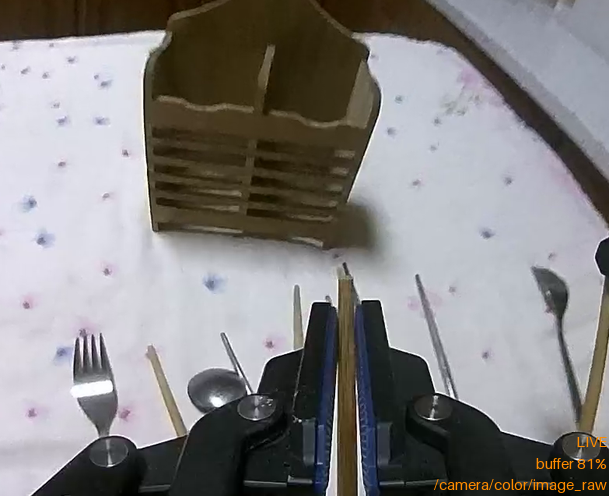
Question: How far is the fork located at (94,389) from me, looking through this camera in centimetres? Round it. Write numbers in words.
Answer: Twenty-six centimetres

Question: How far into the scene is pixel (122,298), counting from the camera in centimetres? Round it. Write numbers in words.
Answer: Thirty-one centimetres

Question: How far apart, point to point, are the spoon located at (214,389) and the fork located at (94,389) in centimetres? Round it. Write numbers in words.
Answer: Seven centimetres

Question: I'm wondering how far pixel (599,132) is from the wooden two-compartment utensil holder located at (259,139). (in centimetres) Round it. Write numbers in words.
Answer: Forty-six centimetres

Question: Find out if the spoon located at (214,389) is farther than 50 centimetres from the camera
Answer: No

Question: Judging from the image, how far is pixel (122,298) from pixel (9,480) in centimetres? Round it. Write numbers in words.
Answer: Fifteen centimetres

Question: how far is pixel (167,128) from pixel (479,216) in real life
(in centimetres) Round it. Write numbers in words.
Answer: Twenty-nine centimetres

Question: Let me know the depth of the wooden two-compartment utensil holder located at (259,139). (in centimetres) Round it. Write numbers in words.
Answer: Twenty-nine centimetres

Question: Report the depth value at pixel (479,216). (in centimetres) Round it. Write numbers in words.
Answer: Forty-three centimetres

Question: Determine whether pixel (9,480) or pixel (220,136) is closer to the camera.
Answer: Pixel (9,480)

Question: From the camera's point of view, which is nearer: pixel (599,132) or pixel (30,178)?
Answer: Pixel (30,178)

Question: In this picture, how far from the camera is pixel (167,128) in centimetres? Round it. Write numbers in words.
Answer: Twenty-nine centimetres

